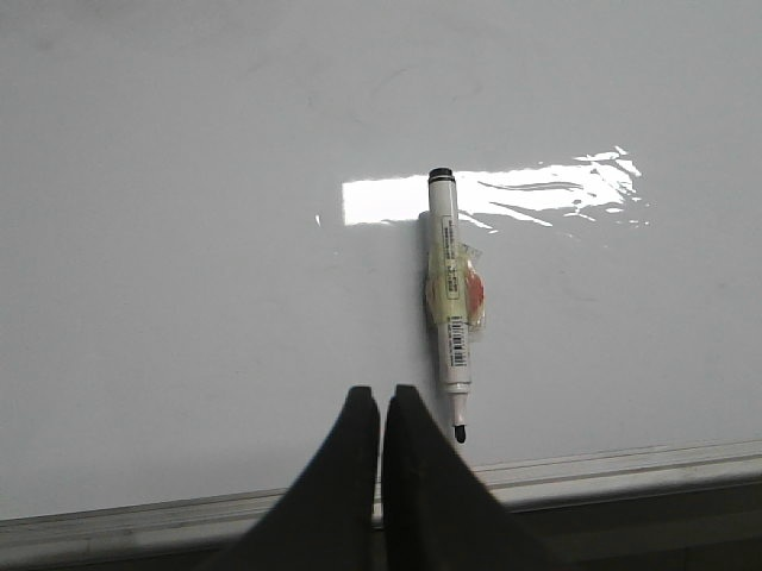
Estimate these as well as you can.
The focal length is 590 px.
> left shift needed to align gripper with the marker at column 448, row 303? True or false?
false
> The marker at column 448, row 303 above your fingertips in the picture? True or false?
true
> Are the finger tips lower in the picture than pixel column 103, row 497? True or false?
false
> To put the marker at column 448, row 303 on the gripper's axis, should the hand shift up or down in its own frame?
down
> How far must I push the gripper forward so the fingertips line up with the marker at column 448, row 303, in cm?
16.2
